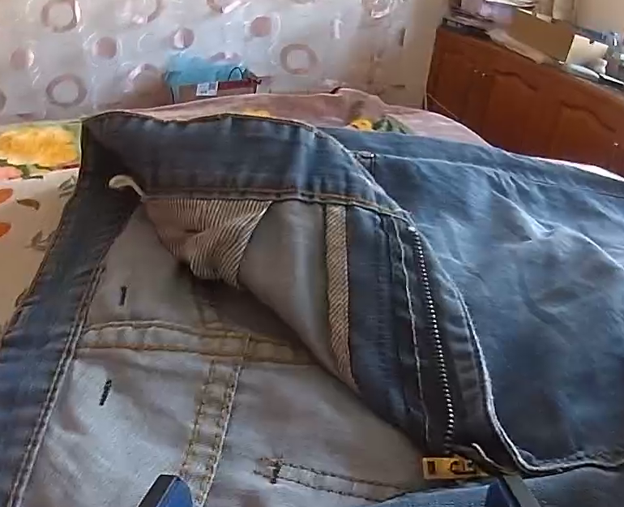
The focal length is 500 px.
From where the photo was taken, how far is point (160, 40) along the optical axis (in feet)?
5.75

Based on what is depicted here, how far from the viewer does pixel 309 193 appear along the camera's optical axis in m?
0.20

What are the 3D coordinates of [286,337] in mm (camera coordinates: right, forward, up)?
(-10, 187, -31)

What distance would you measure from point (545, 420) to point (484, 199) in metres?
0.17

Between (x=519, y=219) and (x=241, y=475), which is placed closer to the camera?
(x=241, y=475)

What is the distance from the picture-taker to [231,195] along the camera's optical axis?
7.99 inches

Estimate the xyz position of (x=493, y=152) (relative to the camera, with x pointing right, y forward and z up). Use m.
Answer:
(0.132, 0.354, 0.080)

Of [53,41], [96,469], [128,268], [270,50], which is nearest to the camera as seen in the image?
[96,469]

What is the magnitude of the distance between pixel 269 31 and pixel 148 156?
6.130 feet

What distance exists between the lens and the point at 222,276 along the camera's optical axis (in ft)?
0.65

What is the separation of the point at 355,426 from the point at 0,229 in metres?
0.23

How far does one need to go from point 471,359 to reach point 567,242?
119mm

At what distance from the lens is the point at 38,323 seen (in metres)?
0.18

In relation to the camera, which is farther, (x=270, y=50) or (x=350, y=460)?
(x=270, y=50)

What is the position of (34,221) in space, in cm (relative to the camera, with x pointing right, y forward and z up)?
(-15.9, 25.9, 2.5)

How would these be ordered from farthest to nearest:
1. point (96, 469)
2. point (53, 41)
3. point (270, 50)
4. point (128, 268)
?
point (270, 50) > point (53, 41) > point (128, 268) > point (96, 469)

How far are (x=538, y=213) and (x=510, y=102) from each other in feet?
5.48

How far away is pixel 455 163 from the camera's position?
32.8cm

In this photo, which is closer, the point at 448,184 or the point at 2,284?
the point at 2,284

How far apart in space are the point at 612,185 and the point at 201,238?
0.34 metres

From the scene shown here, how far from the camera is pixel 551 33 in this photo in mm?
1566

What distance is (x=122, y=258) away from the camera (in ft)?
0.68

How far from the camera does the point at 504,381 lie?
0.17 m
